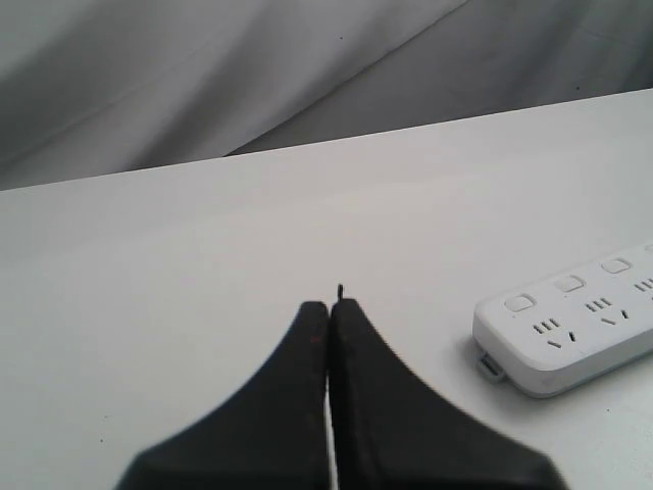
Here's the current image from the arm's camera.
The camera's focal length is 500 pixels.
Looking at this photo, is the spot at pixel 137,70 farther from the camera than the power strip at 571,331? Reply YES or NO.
YES.
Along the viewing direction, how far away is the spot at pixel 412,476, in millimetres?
That's 64 mm.
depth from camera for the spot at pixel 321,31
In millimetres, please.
Roughly 893 mm.
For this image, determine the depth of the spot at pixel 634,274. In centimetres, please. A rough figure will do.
About 35 cm.
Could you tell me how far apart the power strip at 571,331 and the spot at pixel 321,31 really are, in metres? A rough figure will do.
0.72 m or so.
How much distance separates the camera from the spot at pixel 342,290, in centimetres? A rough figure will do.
42 cm.
